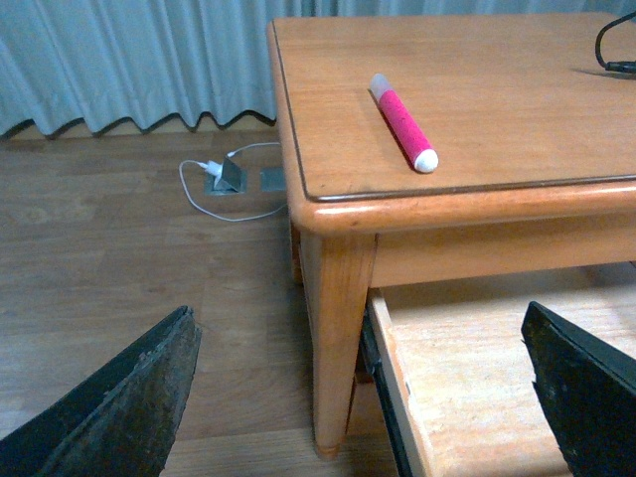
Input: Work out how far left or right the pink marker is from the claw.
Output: right 5.2 centimeters
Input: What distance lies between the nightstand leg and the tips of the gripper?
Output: 25.2 centimeters
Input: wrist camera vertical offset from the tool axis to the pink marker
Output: up 0.4 centimeters
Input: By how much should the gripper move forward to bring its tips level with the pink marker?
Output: 20.9 centimeters
